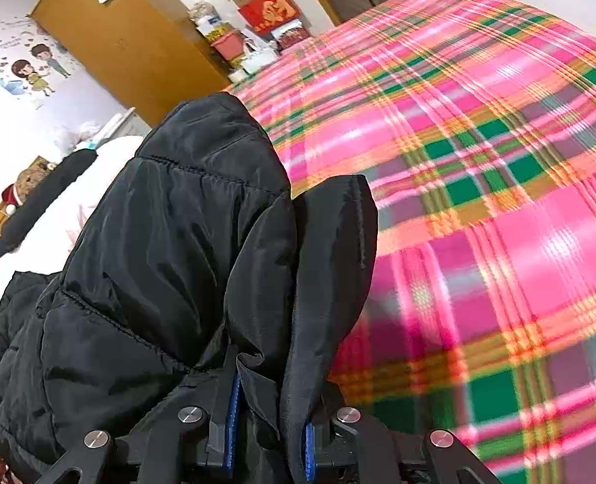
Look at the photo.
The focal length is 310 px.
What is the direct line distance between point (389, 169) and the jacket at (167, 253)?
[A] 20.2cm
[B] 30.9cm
[B] 30.9cm
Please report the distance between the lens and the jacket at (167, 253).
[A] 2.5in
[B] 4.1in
[B] 4.1in
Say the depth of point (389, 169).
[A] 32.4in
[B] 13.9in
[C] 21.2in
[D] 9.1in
[B] 13.9in
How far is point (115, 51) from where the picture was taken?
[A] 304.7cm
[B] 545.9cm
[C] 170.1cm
[C] 170.1cm
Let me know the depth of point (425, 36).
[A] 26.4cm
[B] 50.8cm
[B] 50.8cm
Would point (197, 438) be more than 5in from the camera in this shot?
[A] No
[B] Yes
[A] No
